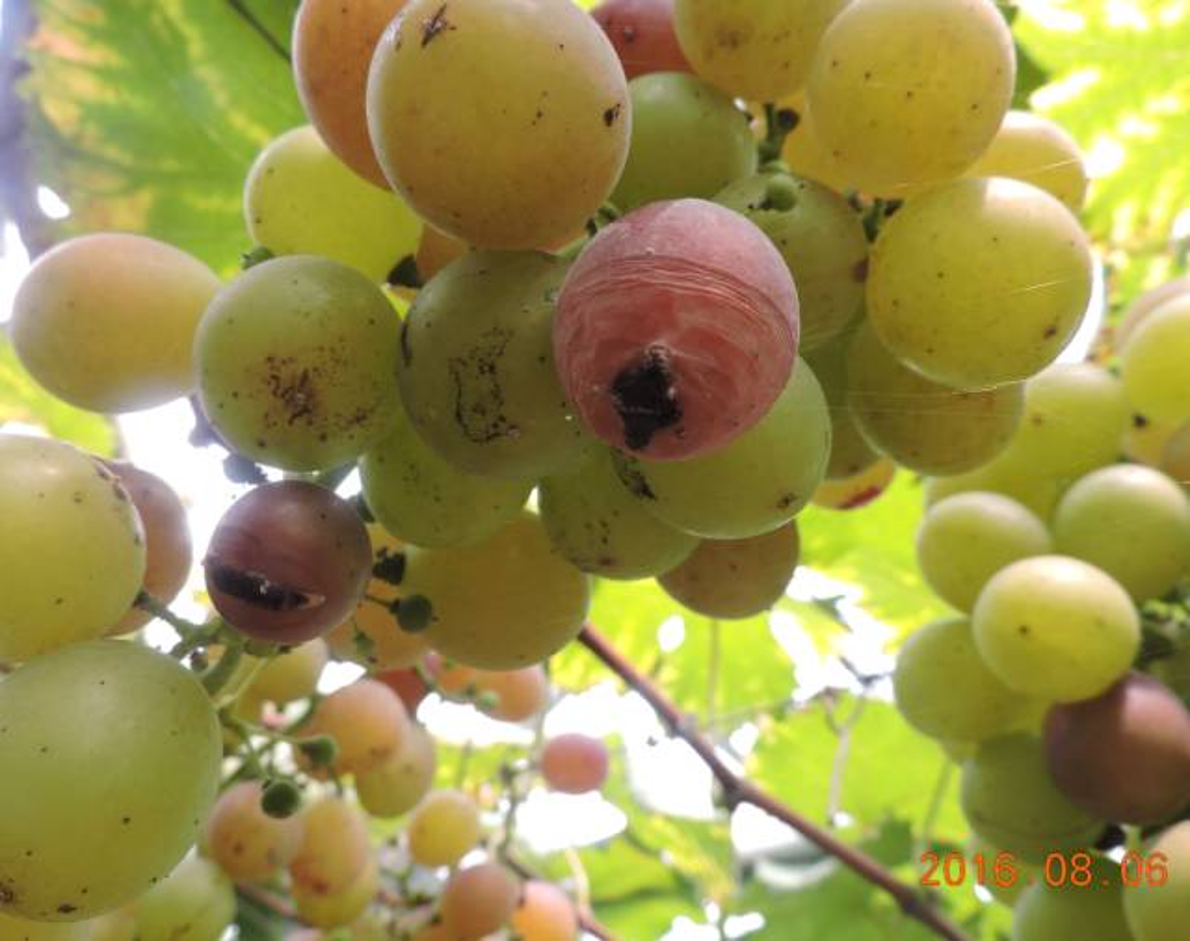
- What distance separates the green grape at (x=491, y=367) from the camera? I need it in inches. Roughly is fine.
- Approximately 6 in.
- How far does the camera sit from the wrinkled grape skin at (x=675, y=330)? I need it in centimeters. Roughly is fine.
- Approximately 14 cm.
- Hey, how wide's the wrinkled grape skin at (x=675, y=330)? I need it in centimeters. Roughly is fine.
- Approximately 2 cm.
